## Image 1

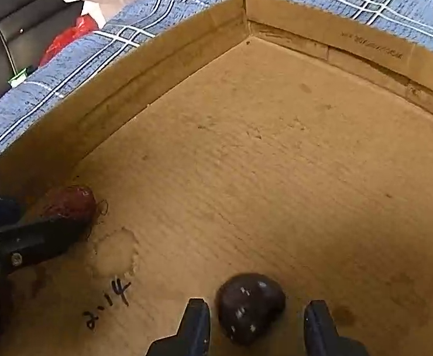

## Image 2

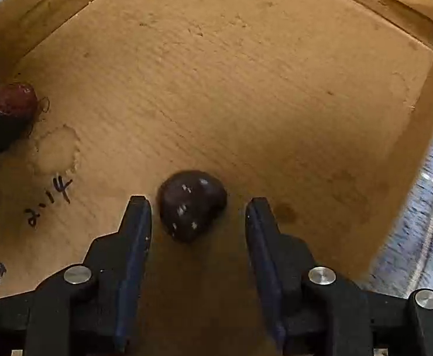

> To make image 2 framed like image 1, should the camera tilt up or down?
up
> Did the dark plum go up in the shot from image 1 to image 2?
yes
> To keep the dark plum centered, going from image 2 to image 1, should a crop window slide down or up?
down
